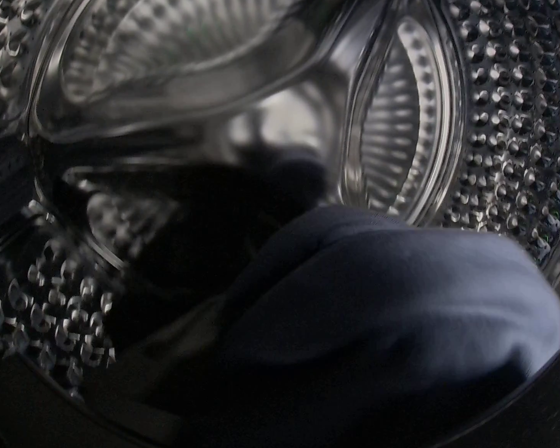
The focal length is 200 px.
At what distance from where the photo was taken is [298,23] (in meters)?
0.10

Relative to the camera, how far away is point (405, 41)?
13.9cm

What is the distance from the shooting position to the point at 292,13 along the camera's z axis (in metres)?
0.10

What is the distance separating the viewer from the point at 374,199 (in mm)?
211

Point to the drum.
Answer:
(518, 100)

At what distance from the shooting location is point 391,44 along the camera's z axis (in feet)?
0.42

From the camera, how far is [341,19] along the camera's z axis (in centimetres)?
10.1

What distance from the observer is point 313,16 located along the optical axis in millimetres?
98

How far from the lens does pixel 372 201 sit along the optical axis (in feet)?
0.69
